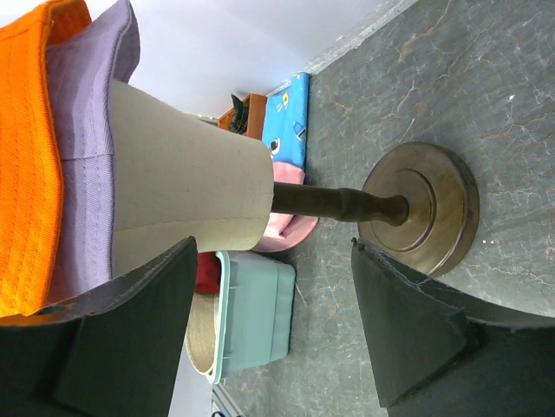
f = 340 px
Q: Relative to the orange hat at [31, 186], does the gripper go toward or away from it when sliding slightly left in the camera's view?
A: toward
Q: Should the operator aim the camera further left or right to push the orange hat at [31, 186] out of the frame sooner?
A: right
